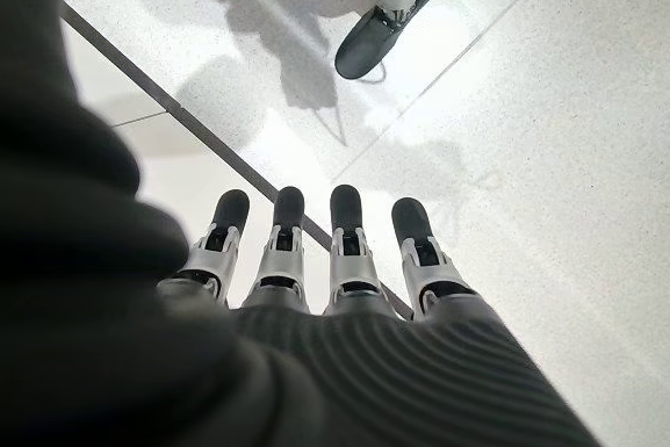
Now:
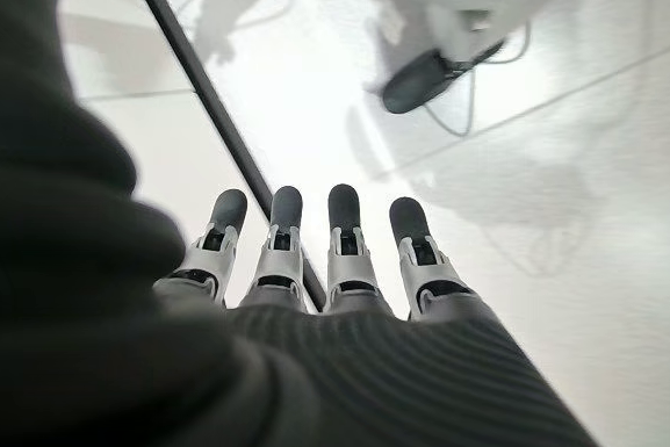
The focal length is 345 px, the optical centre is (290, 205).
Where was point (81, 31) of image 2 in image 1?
hidden
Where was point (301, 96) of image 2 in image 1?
[265, 90]
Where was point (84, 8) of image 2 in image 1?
hidden
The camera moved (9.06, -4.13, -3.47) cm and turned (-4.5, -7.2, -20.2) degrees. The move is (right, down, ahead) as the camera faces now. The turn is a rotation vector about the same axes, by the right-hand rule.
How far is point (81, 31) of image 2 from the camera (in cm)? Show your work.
In image 1: hidden, so can't triangulate
Depth by eye ≈ 46.5 cm
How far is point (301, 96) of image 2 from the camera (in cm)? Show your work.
In image 1: (265, 90)
Lens distortion: small
With the camera's turn undone = (265, 90) rotated by (4.5, 7.2, 20.2) degrees = (355, 65)
Disparity in x = 355 - 301 = 54 px
Pixels from centre = 355 - 290 = 65 px
Depth = (focal length * move right - pixels from centre * move ahead) / disparity = (345 * 9.06 - 65 * (-3.47)) / 54 = (3125.7 - (-225.55)) / 54 = 3351.25 / 54 = 62.1 cm
